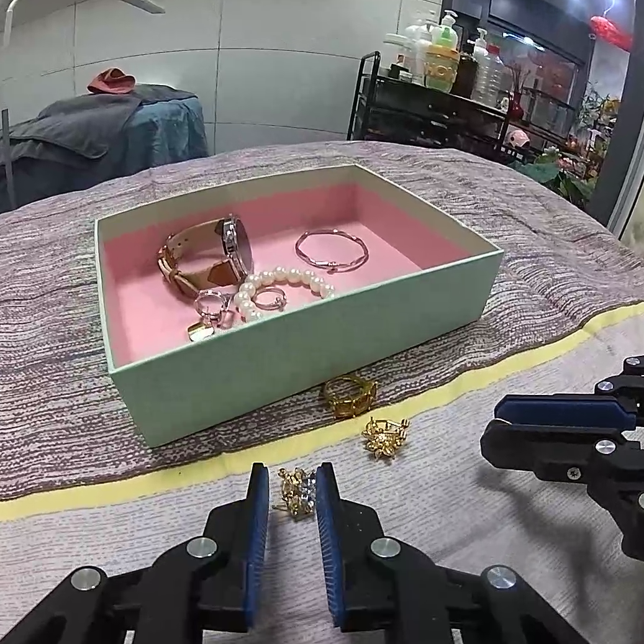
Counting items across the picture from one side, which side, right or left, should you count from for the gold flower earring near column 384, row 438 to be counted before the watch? right
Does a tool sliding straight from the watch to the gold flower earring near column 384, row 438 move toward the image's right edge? yes
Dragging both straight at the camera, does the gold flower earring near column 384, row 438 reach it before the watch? yes
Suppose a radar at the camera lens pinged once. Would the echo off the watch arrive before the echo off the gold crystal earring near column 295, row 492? no
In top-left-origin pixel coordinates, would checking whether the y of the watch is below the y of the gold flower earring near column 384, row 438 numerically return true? yes
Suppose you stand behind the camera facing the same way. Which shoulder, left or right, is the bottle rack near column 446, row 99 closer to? right
